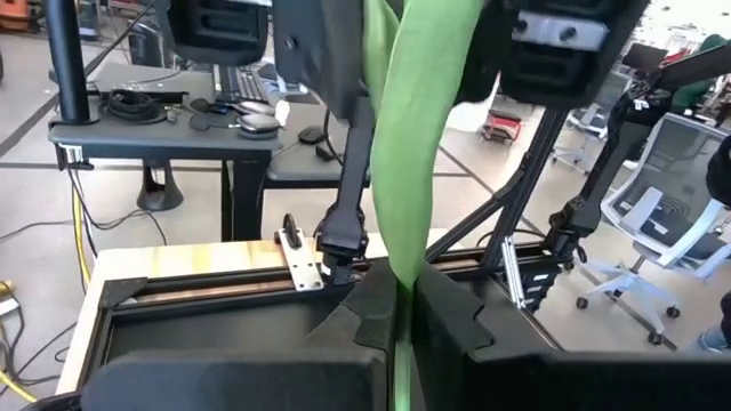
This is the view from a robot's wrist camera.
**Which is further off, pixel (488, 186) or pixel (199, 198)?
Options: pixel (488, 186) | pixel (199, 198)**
pixel (488, 186)

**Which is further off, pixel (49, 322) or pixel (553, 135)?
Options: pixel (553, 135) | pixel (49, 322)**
pixel (49, 322)

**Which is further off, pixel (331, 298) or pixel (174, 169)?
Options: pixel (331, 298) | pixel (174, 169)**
pixel (174, 169)

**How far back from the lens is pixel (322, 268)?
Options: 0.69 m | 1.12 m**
0.69 m

